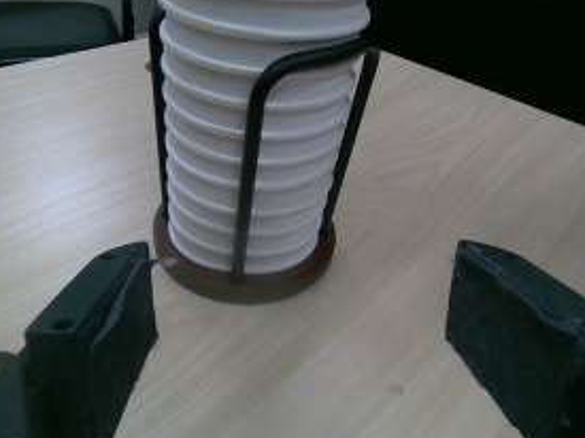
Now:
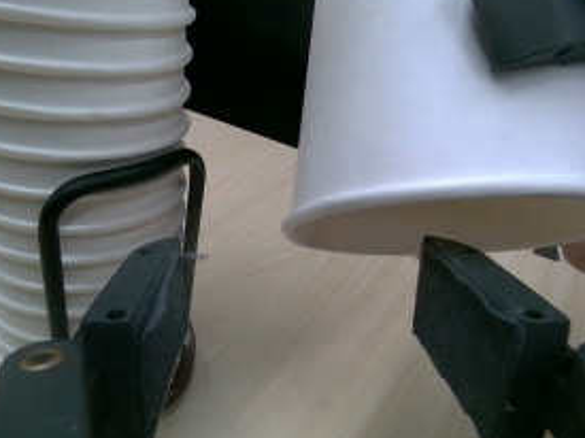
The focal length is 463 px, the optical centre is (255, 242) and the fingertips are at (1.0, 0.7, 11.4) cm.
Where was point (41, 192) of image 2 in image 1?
[251, 69]
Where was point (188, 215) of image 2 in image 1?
[354, 105]
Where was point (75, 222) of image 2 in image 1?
[275, 98]
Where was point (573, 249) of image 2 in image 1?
out of view
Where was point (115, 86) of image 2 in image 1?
out of view
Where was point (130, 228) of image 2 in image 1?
[314, 110]
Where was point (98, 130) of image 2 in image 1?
[308, 11]
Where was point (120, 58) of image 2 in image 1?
out of view
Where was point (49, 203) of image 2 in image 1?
[263, 77]
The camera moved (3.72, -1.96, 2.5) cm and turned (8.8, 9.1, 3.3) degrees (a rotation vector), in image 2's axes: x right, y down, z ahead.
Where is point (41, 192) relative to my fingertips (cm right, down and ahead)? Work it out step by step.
Same point in image 1: (251, 69)
Lens distortion: small
With the camera's turn undone = (251, 69) rotated by (-8.8, -9.1, -3.3) degrees = (171, 147)
Parallax in x = 171 - 41 = 130 px
Pixels from centre = 171 - 255 = -84 px
Depth = (focal length * move right - pixels from centre * move ahead) / parallax = (463 * 3.72 - (-84) * 2.5) / 130 = (1722.36 - (-210)) / 130 = 1932.36 / 130 = 14.9 cm
Right of the camera = (x - centre x) * depth / focal length = (41 - 255) * 14.9 / 463 = -6.9 cm
Down from the camera = (y - centre y) * depth / focal length = (192 - 242) * 14.9 / 463 = -1.6 cm
Offset = (right, down, depth) - fingertips = (-6.9, -1.6, 14.9) - (1.0, 0.7, 11.4) = (-7.9, -2.3, 3.5) cm
Would the fingertips close on that exact spot? no
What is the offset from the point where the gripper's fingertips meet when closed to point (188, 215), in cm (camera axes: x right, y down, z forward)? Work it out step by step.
Same point in image 1: (354, 105)
Lens distortion: small
With the camera's turn undone = (354, 105) rotated by (-8.8, -9.1, -3.3) degrees = (271, 178)
Parallax in x = 271 - 188 = 83 px
Pixels from centre = 271 - 255 = 16 px
Depth = (focal length * move right - pixels from centre * move ahead) / parallax = (463 * 3.72 - 16 * 2.5) / 83 = (1722.36 - 40) / 83 = 1682.36 / 83 = 20.3 cm
Right of the camera = (x - centre x) * depth / focal length = (188 - 255) * 20.3 / 463 = -2.9 cm
Down from the camera = (y - centre y) * depth / focal length = (215 - 242) * 20.3 / 463 = -1.2 cm
Offset = (right, down, depth) - fingertips = (-2.9, -1.2, 20.3) - (1.0, 0.7, 11.4) = (-3.9, -1.9, 8.9) cm
Would the fingertips close on that exact spot? no
